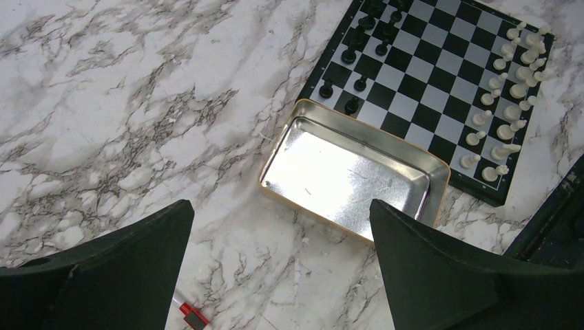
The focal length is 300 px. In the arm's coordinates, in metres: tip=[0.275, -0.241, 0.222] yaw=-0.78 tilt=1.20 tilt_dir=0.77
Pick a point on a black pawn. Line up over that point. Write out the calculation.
Black pawn: at (359, 85)
Spot straight below the gripper: (277, 241)
Gap right in the picture ≈ 0.101 m
Gap up in the picture ≈ 0.192 m
Picture right, in the arm's axes = (cos(yaw), sin(yaw)) = (cos(-0.78), sin(-0.78)) = (0.711, -0.703)
Picture up, in the arm's axes = (-sin(yaw), cos(yaw)) = (0.703, 0.711)
Move = gap right × picture right + gap up × picture up = 0.101 × (0.711, -0.703) + 0.192 × (0.703, 0.711) = (0.207, 0.066) m
Goal = tip + move = (0.275, -0.241) + (0.207, 0.066) = (0.482, -0.175) m
Length of the move = √(0.207² + 0.066²) = 0.217 m
Lined up to begin with (within 0.02 m)? 0.217 ≥ 0.02, so no
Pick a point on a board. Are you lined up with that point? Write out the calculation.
Board: at (428, 78)
Spot straight below the gripper: (277, 241)
Gap right in the picture ≈ 0.198 m
Gap up in the picture ≈ 0.210 m
Picture right, in the arm's axes = (cos(yaw), sin(yaw)) = (cos(-0.78), sin(-0.78)) = (0.711, -0.703)
Picture up, in the arm's axes = (-sin(yaw), cos(yaw)) = (0.703, 0.711)
Move = gap right × picture right + gap up × picture up = 0.198 × (0.711, -0.703) + 0.210 × (0.703, 0.711) = (0.288, 0.010) m
Goal = tip + move = (0.275, -0.241) + (0.288, 0.010) = (0.563, -0.231) m
Length of the move = √(0.288² + 0.010²) = 0.288 m
Lined up (within 0.02 m)? 0.288 ≥ 0.02, so no
